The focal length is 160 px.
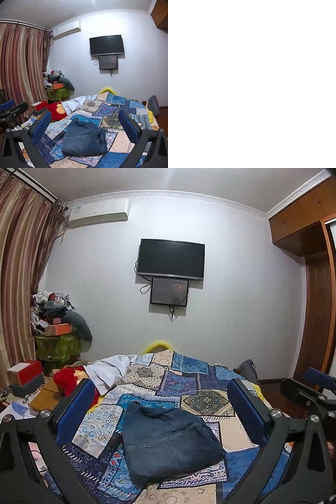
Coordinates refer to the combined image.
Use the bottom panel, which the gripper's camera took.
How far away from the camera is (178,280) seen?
1686mm

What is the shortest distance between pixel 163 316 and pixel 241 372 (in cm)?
120.4

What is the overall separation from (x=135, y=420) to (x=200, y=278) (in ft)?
5.289

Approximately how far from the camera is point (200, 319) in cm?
184.5

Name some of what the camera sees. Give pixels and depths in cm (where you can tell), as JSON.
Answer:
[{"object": "wardrobe", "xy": [315, 297]}, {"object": "patchwork bedspread", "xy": [202, 377], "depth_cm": 98.5}, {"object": "white garment", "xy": [108, 372], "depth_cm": 86.0}, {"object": "red plush toy", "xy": [67, 380], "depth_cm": 62.4}]

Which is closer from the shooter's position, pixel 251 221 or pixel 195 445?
pixel 195 445

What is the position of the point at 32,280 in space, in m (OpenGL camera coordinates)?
(-1.712, 0.710, -1.382)

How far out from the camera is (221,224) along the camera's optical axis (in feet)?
5.308

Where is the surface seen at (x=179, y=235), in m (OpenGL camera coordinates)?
(0.153, 1.216, -1.645)

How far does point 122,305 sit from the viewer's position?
1786 mm

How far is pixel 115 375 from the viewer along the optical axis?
0.861 meters

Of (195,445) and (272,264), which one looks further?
(272,264)

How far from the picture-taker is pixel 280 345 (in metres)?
1.946

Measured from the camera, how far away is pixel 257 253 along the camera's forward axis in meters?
1.699

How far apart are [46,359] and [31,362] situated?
61.9 centimetres

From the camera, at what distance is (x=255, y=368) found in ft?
6.529

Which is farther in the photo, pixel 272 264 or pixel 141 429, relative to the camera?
pixel 272 264

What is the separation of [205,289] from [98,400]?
160.4 cm
